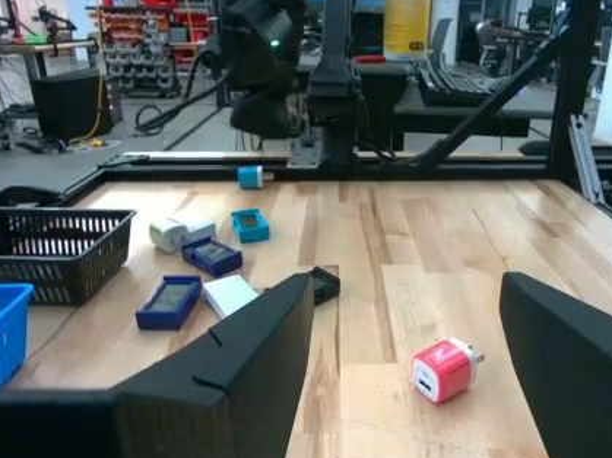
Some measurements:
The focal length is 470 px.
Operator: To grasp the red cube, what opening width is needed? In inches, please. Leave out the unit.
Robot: 2.0
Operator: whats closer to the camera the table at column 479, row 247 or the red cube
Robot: red cube
